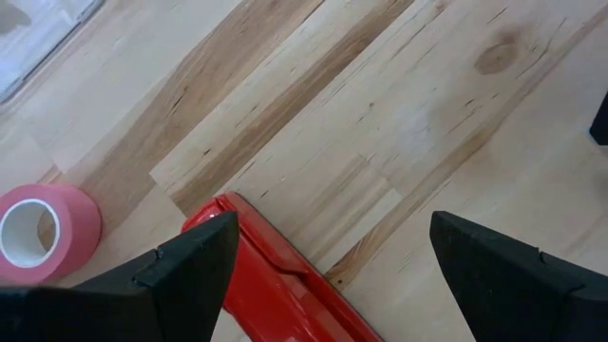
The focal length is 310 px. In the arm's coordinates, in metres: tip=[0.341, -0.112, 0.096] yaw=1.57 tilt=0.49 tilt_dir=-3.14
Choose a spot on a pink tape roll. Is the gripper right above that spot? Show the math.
Pink tape roll: pixel (32, 265)
Going straight down, the gripper lands at: (322, 222)
Gap right in the image ≈ -0.181 m
Gap up in the image ≈ -0.027 m
Image right, in the arm's axes = (cos(yaw), sin(yaw)) = (cos(1.57), sin(1.57)) = (0.001, 1.000)
Image up, in the arm's axes = (-sin(yaw), cos(yaw)) = (-1.000, 0.001)
Move = gap right × image right + gap up × image up = -0.181 × (0.001, 1.000) + (-0.027) × (-1.000, 0.001) = (0.027, -0.181) m
New position = tip + move = (0.341, -0.112) + (0.027, -0.181) = (0.368, -0.293) m
Length of the move = √(0.027² + (-0.181)²) = 0.183 m
Lined up (within 0.02 m)? 0.183 ≥ 0.02, so no
